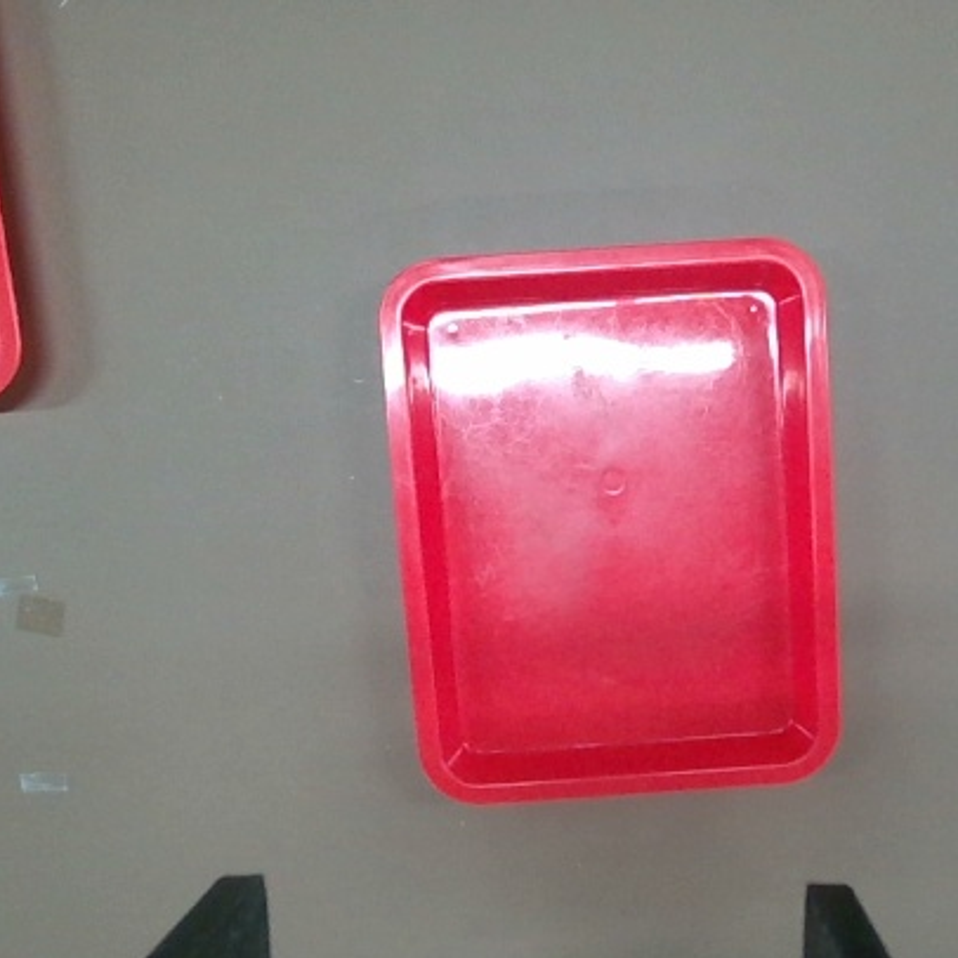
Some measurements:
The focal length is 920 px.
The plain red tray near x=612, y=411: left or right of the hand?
right

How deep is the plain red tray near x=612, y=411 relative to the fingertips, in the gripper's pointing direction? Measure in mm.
approximately 427 mm

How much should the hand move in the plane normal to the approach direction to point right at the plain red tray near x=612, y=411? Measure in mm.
right: 19 mm and up: 111 mm

